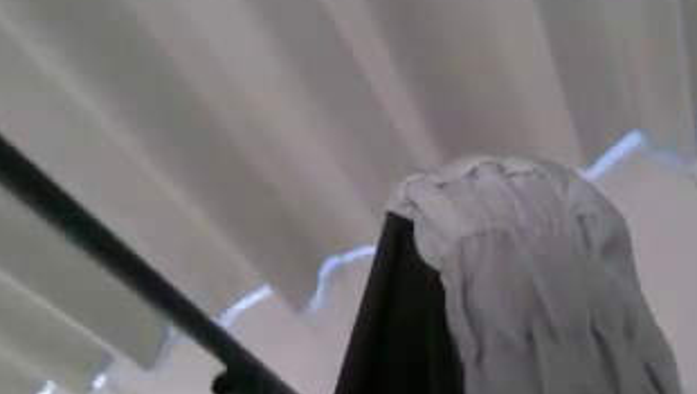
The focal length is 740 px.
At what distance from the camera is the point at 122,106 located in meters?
1.15

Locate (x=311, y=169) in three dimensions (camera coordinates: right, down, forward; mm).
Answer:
(-64, -48, 1352)

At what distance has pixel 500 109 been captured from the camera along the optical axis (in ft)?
4.24

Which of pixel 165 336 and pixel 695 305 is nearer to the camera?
pixel 695 305

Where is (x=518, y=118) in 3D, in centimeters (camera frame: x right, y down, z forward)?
(31.4, -14.3, 132.2)

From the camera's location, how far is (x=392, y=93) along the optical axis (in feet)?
3.92

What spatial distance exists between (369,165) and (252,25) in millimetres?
366

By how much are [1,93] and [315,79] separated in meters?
0.47

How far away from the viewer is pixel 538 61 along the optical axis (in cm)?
121.2

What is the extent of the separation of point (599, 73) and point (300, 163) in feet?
1.82

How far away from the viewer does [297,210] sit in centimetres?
143.8

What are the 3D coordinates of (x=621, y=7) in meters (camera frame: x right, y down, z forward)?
(0.444, -0.304, 1.162)

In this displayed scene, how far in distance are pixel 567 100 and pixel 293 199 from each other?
1.782 feet

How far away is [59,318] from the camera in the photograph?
4.847 ft

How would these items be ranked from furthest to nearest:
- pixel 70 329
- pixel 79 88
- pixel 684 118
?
pixel 70 329, pixel 684 118, pixel 79 88

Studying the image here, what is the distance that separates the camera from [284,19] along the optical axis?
3.611 feet

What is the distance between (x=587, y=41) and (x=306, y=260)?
69.7cm

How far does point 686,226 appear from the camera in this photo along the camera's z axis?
128.5cm

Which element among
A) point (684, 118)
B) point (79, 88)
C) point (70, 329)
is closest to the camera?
point (79, 88)

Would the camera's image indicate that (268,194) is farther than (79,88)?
Yes

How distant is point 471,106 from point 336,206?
34.0 centimetres

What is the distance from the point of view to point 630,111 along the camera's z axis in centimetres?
135.5

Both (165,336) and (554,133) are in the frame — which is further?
(165,336)
